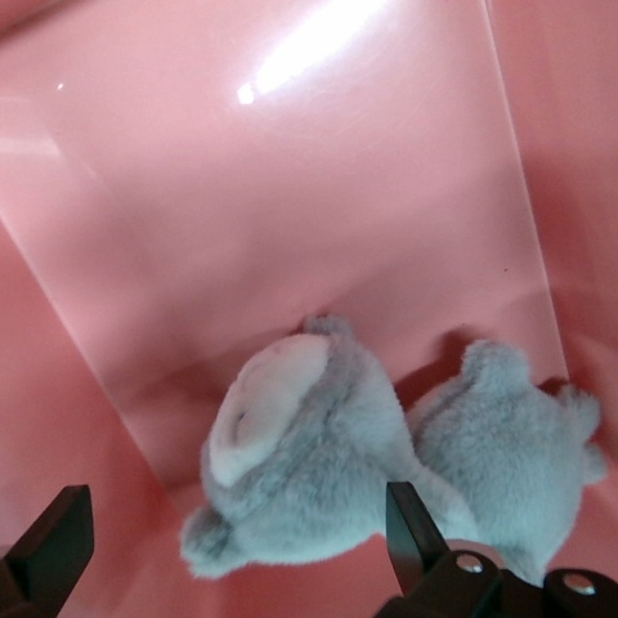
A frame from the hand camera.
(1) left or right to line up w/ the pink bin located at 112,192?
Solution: left
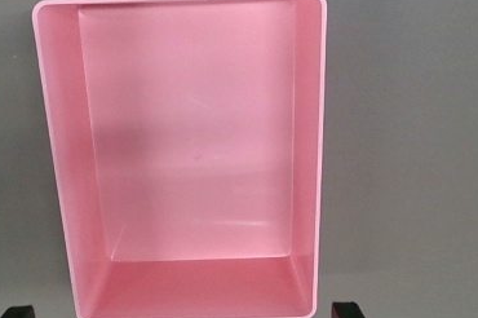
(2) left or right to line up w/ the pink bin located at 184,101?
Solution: left
